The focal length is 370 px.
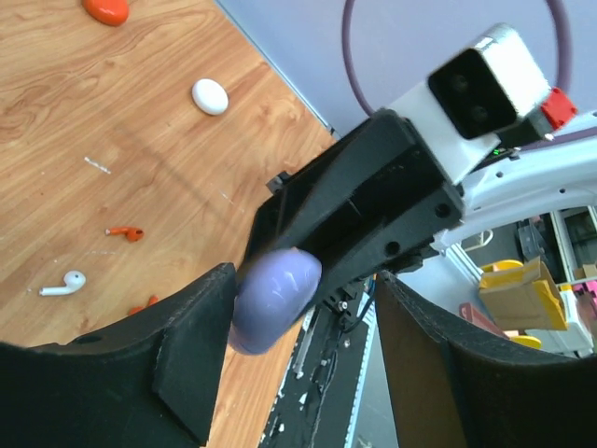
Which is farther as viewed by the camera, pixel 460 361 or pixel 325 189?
pixel 325 189

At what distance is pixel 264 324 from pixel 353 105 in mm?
671

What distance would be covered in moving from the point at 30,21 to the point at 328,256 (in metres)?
0.398

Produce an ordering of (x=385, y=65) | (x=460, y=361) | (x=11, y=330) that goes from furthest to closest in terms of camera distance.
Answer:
(x=385, y=65) > (x=11, y=330) > (x=460, y=361)

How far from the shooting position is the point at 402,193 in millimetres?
203

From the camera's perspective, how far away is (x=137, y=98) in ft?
1.374

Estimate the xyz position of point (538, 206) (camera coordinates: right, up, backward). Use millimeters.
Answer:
(260, 23, -400)

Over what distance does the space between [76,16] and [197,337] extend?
0.461 meters

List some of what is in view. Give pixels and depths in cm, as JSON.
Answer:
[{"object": "pale stemmed earbud", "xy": [75, 280], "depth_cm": 30.0}, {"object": "orange-red earbud", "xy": [126, 232], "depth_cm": 34.9}, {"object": "table", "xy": [159, 159], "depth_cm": 40.9}]

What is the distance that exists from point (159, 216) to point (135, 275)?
0.071m

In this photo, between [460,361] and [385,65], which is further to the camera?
[385,65]

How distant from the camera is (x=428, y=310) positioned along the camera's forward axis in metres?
0.096

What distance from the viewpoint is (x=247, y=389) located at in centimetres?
38.2

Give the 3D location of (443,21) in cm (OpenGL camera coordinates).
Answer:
(22.9, 33.9, -59.3)

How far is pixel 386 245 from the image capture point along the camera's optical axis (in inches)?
7.47

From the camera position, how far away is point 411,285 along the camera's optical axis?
0.688m

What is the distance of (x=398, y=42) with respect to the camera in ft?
2.084

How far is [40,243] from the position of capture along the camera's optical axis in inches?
11.80
